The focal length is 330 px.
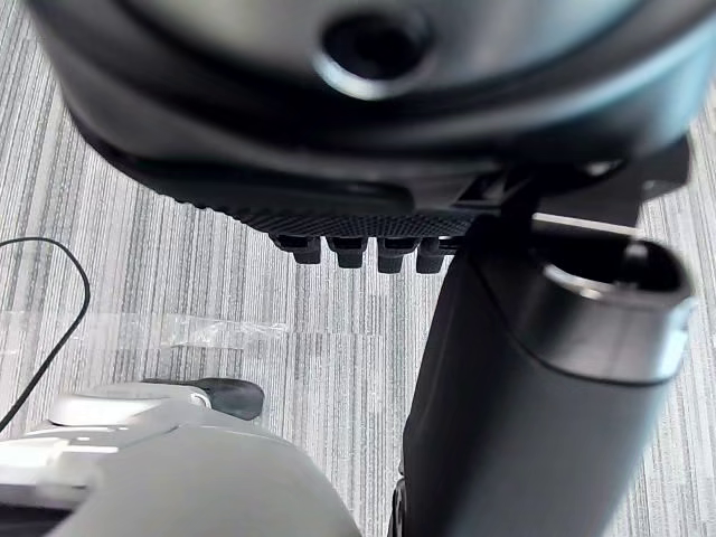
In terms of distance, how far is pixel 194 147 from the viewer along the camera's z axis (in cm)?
5.1

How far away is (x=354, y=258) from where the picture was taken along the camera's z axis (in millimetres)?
137

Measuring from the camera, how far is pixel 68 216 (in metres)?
0.538

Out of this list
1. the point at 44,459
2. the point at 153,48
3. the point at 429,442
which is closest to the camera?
the point at 153,48

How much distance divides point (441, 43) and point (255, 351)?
607mm

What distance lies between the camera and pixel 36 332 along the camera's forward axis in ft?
1.653

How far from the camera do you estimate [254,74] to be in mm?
45

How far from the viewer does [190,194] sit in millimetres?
62

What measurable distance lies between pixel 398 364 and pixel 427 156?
2.095 feet

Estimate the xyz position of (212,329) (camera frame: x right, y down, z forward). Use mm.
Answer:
(-274, 76, 577)

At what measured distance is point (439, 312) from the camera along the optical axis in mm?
69

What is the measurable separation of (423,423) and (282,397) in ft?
1.903

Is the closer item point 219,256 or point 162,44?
point 162,44

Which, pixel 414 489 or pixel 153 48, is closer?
pixel 153 48

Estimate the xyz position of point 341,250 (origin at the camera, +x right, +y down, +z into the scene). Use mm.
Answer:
(-10, -12, 115)

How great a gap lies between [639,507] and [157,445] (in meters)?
1.065

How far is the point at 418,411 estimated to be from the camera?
0.241ft

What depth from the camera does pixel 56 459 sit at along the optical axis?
0.158m

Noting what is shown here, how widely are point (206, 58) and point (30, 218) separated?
709 millimetres

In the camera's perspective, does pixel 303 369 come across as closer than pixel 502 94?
No

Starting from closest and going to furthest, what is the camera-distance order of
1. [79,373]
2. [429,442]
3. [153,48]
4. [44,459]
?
1. [153,48]
2. [429,442]
3. [44,459]
4. [79,373]

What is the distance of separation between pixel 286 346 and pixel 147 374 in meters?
0.222

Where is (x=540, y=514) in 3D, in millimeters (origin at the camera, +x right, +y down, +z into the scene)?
(28, 37, 54)
